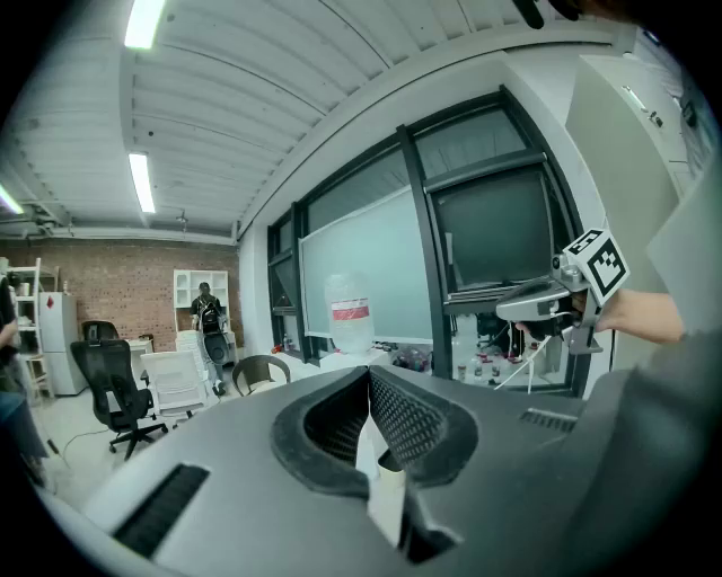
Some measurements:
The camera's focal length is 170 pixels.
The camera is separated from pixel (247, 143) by 1.24 metres.
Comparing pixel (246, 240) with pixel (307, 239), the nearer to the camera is pixel (307, 239).
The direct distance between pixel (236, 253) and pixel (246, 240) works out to 0.64 metres.
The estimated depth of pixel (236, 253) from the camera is 3.14 metres.
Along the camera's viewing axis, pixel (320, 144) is 1.35 metres out.
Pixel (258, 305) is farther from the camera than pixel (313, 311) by 0.45 metres.
